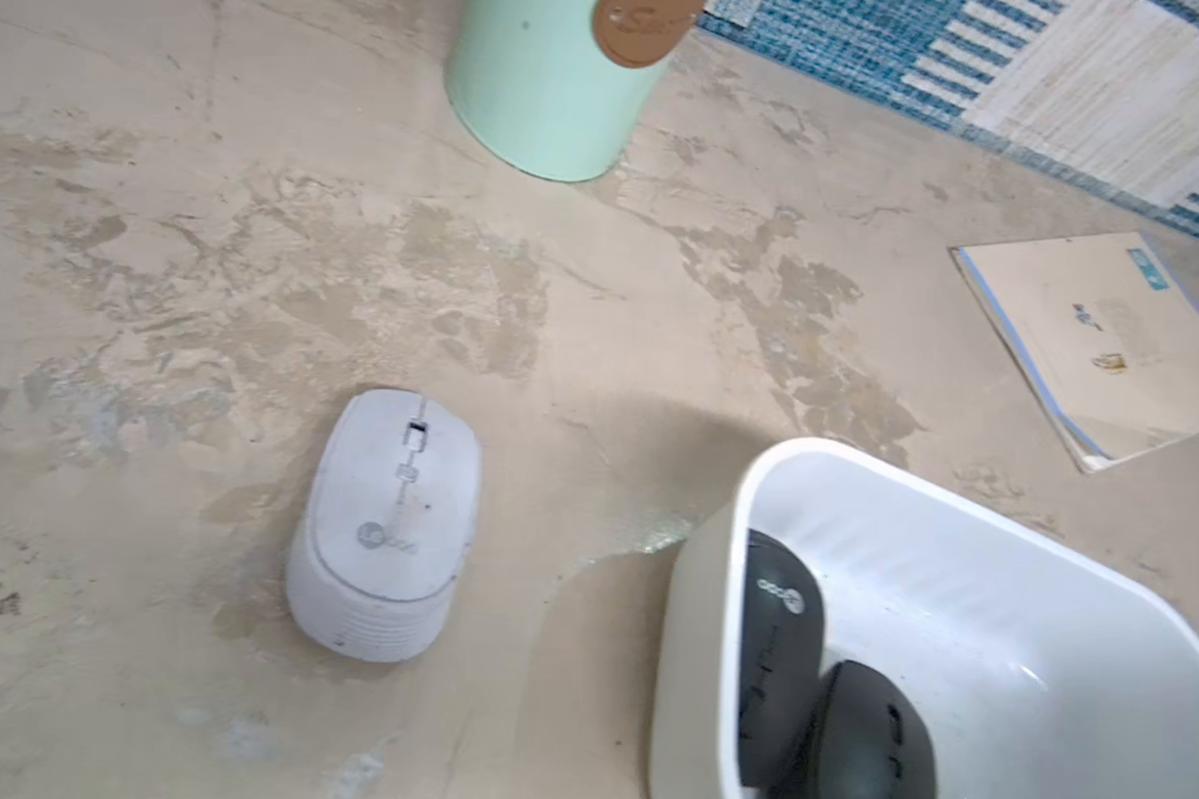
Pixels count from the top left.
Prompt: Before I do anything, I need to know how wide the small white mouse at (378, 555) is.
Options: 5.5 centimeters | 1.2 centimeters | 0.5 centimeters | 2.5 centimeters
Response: 5.5 centimeters

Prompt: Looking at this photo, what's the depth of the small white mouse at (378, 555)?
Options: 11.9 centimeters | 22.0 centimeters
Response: 22.0 centimeters

